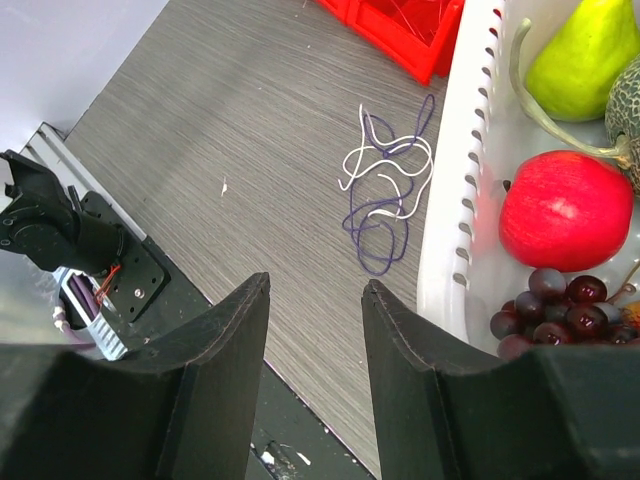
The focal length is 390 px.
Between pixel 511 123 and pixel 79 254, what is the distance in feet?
1.367

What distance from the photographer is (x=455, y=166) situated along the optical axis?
7.15 inches

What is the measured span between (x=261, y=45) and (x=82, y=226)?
292 millimetres

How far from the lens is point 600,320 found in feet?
0.688

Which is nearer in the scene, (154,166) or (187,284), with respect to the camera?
(187,284)

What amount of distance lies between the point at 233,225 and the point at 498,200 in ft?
0.863

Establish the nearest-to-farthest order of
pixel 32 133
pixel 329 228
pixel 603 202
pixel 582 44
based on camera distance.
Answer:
pixel 603 202 < pixel 582 44 < pixel 329 228 < pixel 32 133

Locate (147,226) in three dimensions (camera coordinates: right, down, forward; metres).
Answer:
(-0.206, -0.016, 0.462)

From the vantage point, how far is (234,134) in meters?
0.449

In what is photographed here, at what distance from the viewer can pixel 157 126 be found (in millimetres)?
508

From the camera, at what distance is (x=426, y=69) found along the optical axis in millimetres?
330

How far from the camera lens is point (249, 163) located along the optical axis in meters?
0.428

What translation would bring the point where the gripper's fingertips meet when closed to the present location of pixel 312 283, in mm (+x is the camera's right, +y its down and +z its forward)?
(-5, 22, 208)

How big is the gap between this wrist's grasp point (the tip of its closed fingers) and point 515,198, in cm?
16.1

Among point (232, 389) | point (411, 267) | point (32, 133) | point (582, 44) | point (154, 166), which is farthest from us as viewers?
point (32, 133)

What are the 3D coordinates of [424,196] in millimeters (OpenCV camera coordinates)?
(89, -37, 340)

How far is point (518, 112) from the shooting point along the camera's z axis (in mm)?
265

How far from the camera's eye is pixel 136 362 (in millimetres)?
68

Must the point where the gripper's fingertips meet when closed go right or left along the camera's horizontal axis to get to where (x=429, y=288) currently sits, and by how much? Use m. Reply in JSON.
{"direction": "right", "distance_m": 0.050}

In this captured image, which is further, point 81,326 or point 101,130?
point 101,130

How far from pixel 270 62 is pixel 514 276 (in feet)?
1.169

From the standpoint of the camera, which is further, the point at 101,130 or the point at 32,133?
the point at 32,133

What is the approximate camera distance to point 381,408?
0.104m

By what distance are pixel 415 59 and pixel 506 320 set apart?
0.229 m

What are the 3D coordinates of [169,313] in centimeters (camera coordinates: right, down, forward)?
(-16.1, 7.8, 41.2)

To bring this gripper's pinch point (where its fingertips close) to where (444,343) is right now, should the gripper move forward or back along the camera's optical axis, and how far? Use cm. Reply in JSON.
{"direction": "back", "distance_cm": 6.4}

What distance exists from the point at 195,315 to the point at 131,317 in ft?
0.271
